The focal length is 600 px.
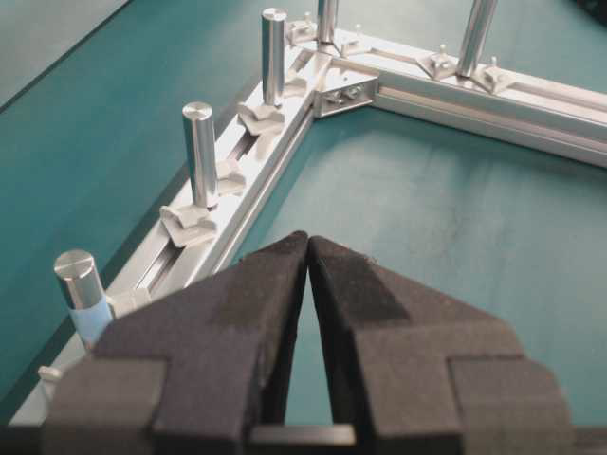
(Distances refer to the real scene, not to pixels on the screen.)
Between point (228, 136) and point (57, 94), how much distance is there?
12.2 centimetres

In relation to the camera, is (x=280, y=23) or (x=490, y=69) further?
(x=490, y=69)

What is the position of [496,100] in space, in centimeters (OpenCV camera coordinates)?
(11.8, -7.1, 34.9)

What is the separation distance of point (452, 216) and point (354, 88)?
0.102m

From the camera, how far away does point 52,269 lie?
27.9 cm

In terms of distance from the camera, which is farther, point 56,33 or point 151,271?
point 56,33

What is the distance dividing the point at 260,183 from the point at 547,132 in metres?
0.172

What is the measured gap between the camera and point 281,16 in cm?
29.5

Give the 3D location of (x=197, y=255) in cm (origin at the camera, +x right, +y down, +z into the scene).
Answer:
(-4.1, 1.4, 26.1)

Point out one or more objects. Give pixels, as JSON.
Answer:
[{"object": "blue band", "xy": [91, 320]}]

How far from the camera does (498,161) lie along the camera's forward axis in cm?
34.2

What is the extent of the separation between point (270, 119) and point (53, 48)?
0.170 m

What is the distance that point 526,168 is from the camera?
13.37 inches

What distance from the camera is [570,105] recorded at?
350 millimetres

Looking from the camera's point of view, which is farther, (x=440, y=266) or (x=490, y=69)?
(x=490, y=69)

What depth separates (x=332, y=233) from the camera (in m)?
0.299

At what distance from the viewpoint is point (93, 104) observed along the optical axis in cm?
36.0

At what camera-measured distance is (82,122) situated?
34.9 cm
